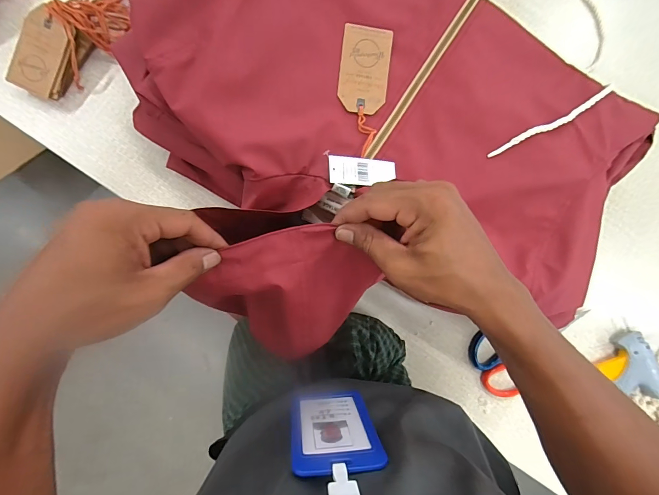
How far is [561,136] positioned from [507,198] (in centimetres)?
9.9

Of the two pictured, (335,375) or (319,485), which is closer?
(319,485)

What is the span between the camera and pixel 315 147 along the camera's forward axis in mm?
392

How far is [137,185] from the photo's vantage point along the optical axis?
0.48m

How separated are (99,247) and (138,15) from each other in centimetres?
31.4

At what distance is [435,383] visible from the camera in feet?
1.64

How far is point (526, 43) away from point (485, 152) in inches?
5.69

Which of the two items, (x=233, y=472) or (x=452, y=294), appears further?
(x=233, y=472)

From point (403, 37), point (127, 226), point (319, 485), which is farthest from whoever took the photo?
point (403, 37)

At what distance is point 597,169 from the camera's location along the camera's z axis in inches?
16.17

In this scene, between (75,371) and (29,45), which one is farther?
(75,371)

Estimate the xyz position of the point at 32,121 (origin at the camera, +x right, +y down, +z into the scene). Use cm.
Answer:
(-40.4, -17.2, 46.8)

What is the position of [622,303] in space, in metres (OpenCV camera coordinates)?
(0.454, 0.087, 0.532)

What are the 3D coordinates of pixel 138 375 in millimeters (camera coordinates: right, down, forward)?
(-638, 425, 1148)

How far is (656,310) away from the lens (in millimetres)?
533

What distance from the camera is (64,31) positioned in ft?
1.45

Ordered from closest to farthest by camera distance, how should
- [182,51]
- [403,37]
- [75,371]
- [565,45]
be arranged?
[182,51] → [403,37] → [565,45] → [75,371]

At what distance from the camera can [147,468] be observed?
1.09 metres

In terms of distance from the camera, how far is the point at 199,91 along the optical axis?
36.5 centimetres

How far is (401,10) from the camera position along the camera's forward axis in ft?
1.36

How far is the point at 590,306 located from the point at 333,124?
1.606 feet

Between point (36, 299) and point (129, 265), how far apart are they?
0.148 feet

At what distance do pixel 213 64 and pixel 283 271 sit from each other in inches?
9.95
